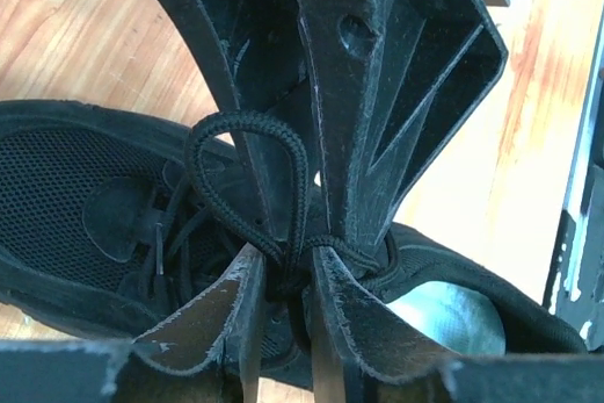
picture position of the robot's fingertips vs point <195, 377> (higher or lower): higher
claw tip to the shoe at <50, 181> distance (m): 0.087
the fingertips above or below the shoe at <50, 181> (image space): below
